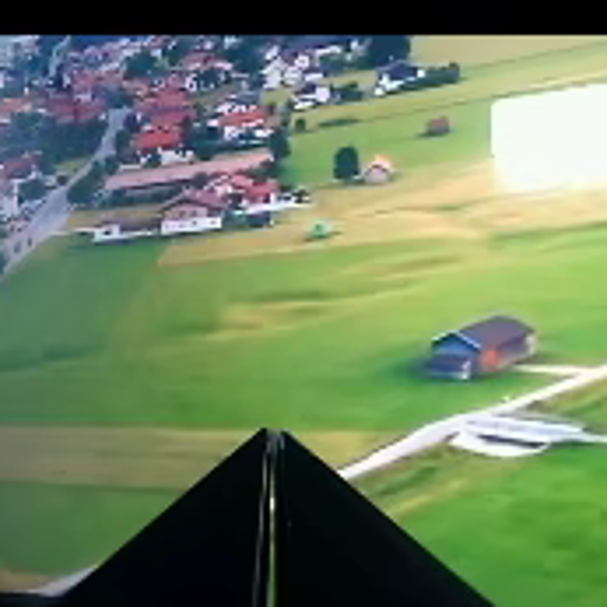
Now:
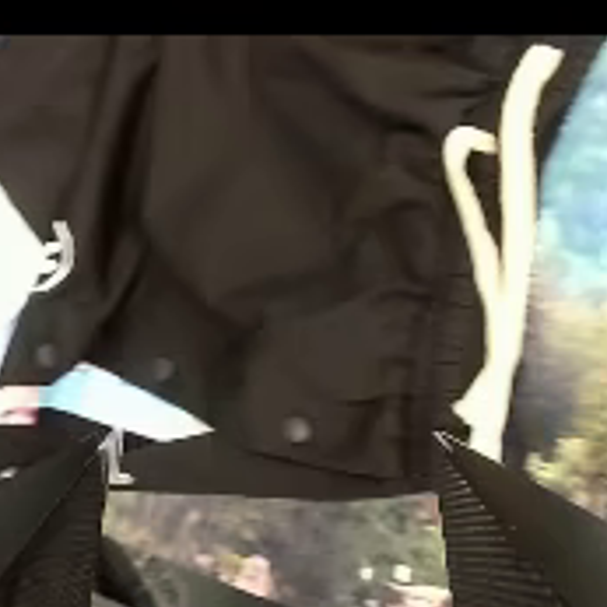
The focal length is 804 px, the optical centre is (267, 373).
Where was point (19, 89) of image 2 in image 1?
out of view
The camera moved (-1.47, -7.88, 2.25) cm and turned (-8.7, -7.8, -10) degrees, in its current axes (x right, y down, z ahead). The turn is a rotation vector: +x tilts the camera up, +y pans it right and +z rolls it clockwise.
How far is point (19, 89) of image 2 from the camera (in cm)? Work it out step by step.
Match in image 1: out of view, so can't triangulate
Depth by eye ≈ 54.1 cm
